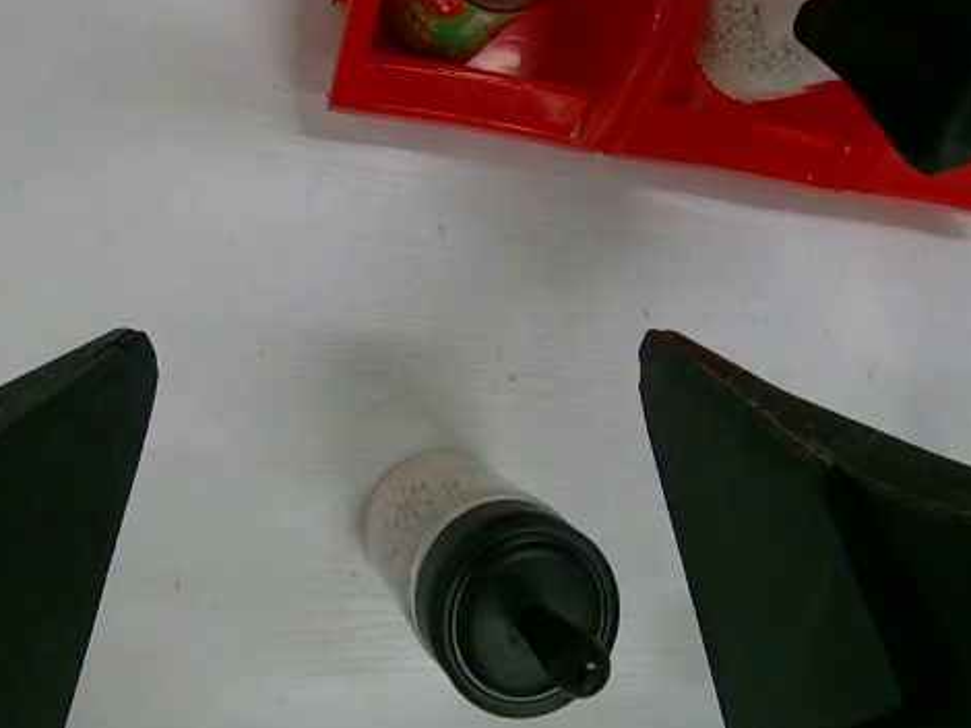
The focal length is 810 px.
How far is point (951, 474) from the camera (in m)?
0.082
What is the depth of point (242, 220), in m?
0.333
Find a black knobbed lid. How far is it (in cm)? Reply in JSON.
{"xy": [515, 588], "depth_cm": 23.9}
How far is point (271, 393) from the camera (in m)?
0.333
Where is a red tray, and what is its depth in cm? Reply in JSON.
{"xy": [593, 71], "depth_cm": 33.7}
